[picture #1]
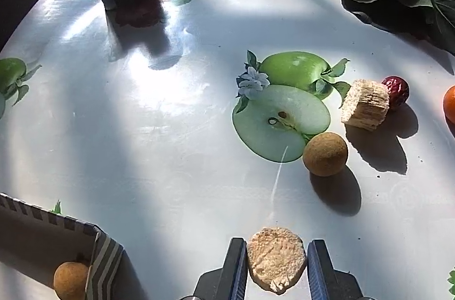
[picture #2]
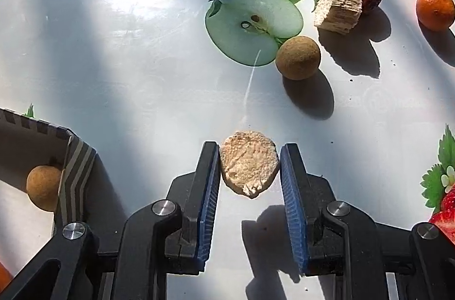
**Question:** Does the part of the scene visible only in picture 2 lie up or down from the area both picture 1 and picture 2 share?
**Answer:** Down

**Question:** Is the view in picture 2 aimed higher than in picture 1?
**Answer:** No

